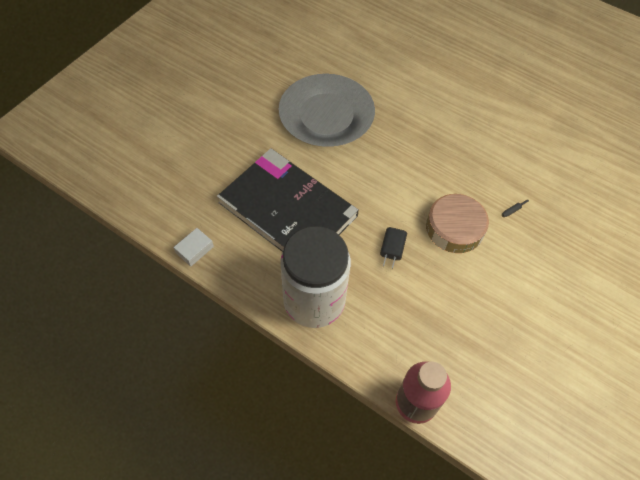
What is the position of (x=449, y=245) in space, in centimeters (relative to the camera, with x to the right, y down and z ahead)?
(18.2, 0.8, 84.6)

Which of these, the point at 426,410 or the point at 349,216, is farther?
the point at 349,216

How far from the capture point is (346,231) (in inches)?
34.63

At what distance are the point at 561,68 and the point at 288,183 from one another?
542 millimetres

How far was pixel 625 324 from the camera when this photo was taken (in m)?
0.815

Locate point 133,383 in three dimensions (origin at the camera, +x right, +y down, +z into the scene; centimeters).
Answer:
(-48.2, 37.1, 155.6)

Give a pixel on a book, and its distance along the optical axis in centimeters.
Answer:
[284,200], 88.2 centimeters

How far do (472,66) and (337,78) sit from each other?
0.797 ft

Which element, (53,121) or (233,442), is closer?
(53,121)

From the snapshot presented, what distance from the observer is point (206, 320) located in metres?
1.647

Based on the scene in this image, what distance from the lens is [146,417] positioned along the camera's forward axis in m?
1.514

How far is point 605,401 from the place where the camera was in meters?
0.762

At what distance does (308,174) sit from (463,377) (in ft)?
1.204

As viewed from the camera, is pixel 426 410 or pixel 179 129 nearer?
pixel 426 410

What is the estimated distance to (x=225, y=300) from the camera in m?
0.821

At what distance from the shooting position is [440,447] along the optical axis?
2.395 feet

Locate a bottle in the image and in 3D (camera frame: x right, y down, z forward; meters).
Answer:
(423, 392), at (0.115, 0.169, 0.668)

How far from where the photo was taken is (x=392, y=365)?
2.558 feet

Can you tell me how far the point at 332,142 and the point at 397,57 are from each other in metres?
0.236
